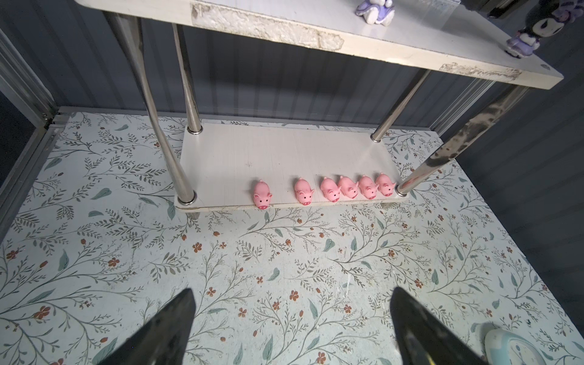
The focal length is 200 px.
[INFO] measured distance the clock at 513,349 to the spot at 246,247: 52.9cm
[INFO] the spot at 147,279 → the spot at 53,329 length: 11.6cm
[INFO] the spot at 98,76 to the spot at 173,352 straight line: 62.1cm
